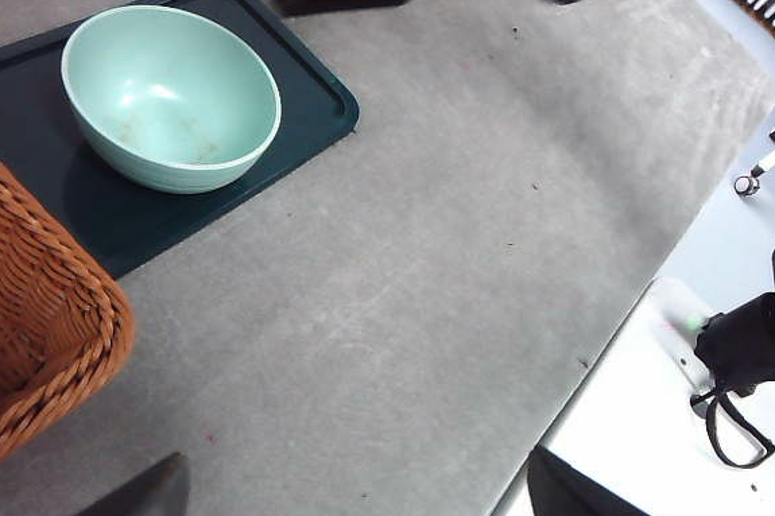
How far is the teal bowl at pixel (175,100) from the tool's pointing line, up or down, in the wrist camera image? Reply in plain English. From the hand camera's perspective, the teal bowl is offset from the gripper centerline by 2.6 in up.
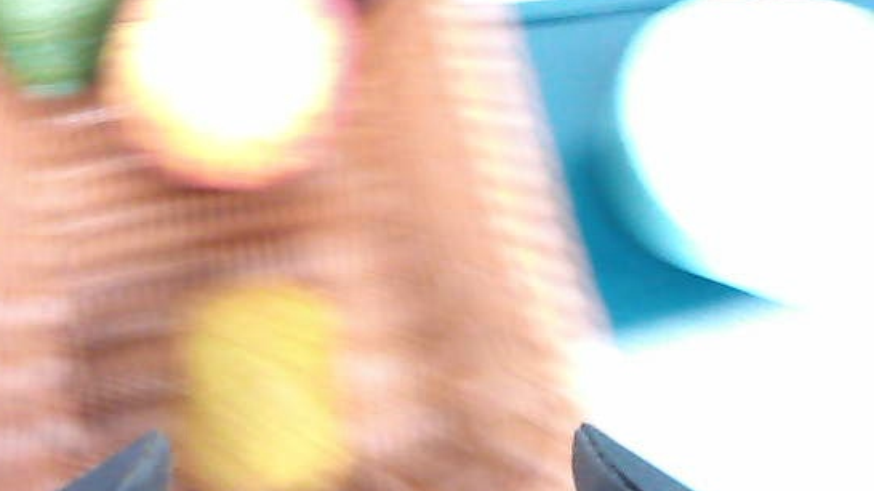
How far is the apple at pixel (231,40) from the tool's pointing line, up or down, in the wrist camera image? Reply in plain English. From the hand camera's perspective, the apple at pixel (231,40) is offset from the gripper centerline by 2.4 in up.
